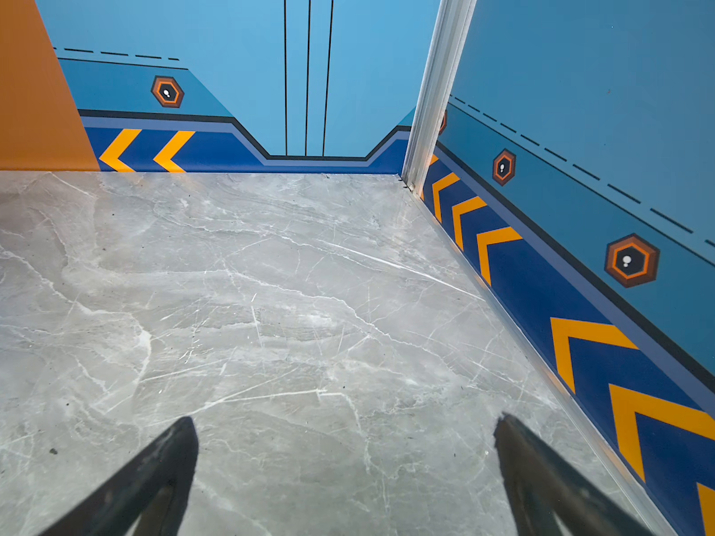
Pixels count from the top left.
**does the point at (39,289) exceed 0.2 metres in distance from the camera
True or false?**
True.

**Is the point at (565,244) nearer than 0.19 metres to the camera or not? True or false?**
False.

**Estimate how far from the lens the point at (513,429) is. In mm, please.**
89 millimetres from the camera.

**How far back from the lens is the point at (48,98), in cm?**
Around 42.5 centimetres.

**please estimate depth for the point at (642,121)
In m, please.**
0.272 metres, roughly.

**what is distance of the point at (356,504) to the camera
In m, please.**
0.210 metres.

